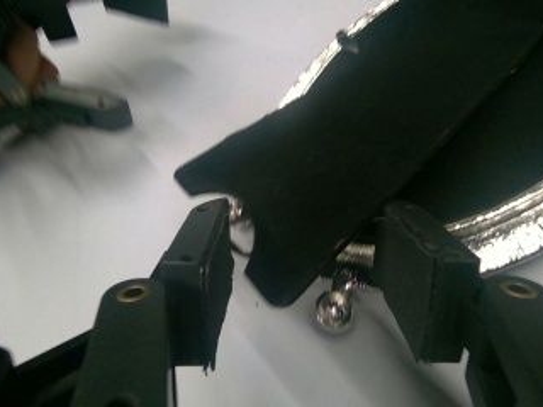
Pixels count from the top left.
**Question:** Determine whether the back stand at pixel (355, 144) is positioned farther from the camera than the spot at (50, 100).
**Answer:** no

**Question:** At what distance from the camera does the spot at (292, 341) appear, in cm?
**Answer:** The depth is 12.0 cm.

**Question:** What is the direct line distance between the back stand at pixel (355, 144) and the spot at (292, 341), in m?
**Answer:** My estimate is 0.068 m.

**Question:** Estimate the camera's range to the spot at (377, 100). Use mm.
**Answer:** It's about 134 mm away.

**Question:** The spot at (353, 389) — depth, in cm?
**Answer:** Depth: 10.7 cm.

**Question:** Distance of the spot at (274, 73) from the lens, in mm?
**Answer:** About 192 mm.

